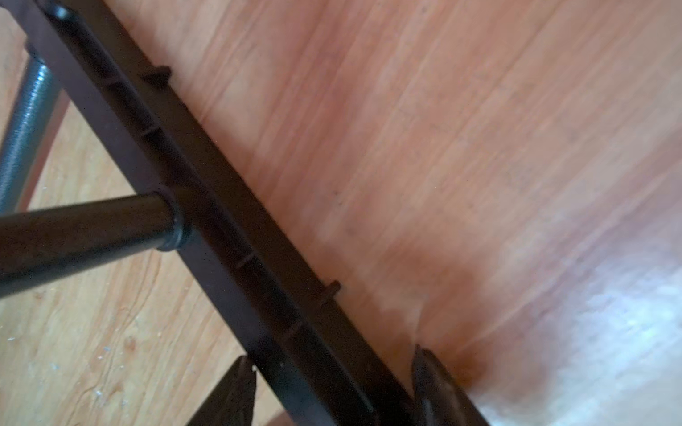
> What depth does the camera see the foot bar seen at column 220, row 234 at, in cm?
The foot bar seen at column 220, row 234 sits about 9.7 centimetres away.
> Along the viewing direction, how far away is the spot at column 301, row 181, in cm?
10.4 centimetres, roughly.
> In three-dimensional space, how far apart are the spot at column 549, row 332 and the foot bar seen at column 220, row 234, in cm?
About 10.0 centimetres.
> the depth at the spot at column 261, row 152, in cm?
It's about 10.8 centimetres away.
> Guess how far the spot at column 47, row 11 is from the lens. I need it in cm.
I'd say 10.2 centimetres.
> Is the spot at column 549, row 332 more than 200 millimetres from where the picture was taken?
No
